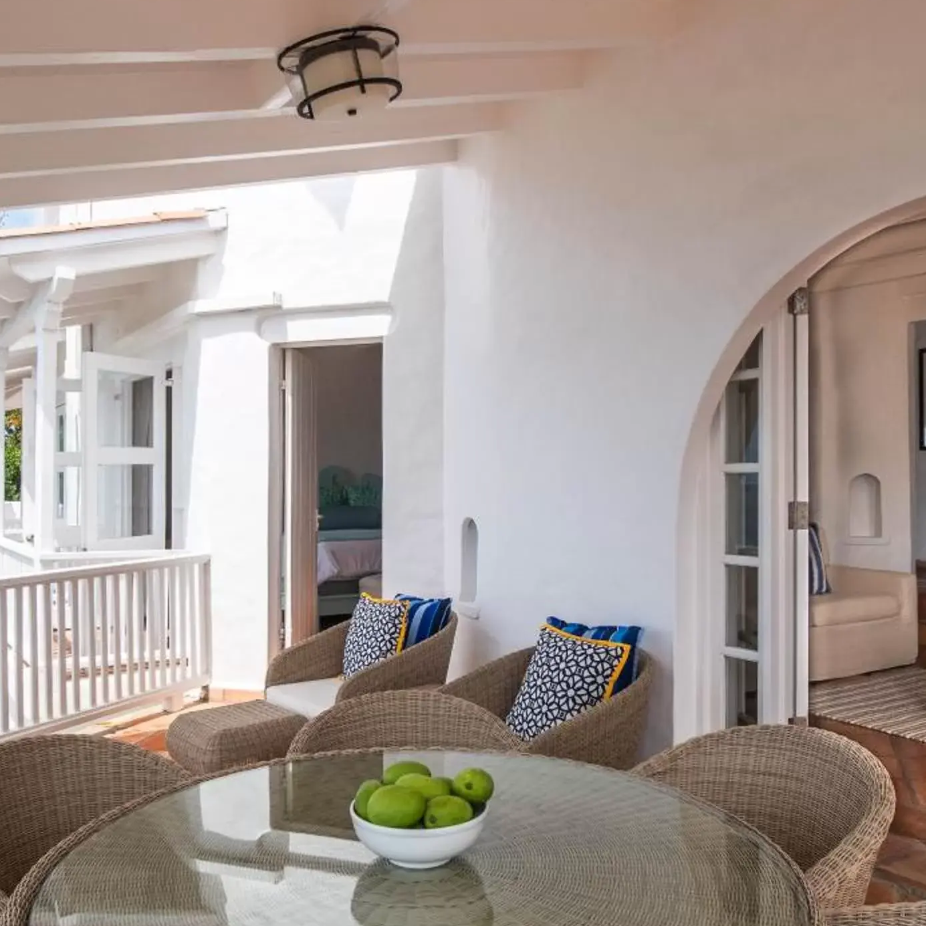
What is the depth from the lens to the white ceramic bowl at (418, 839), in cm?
161.6
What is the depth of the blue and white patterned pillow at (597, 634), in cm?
361.9
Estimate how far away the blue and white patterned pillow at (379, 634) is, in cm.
448.8
